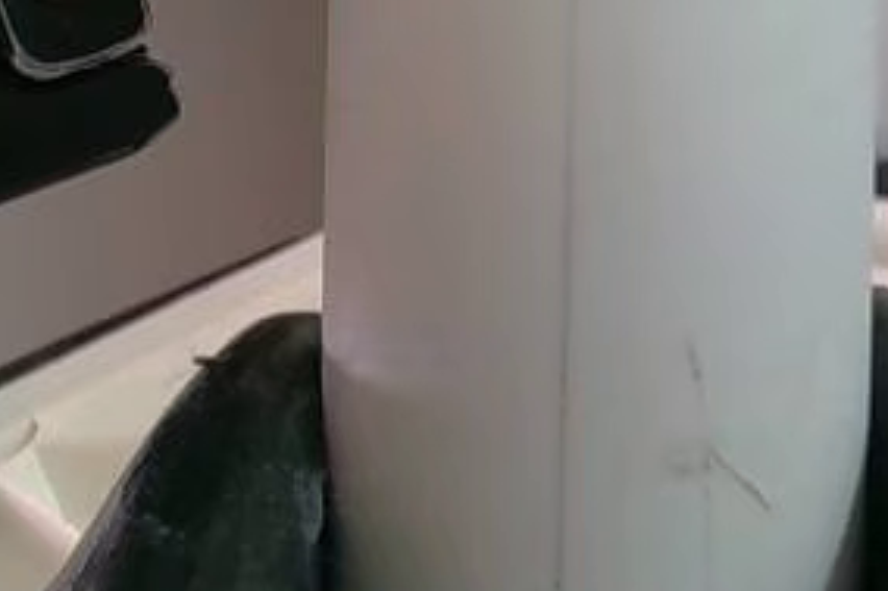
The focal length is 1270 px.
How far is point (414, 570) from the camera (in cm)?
7.2
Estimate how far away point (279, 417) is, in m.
0.076
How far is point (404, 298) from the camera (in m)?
0.073
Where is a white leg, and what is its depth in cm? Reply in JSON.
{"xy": [601, 42], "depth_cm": 6.8}
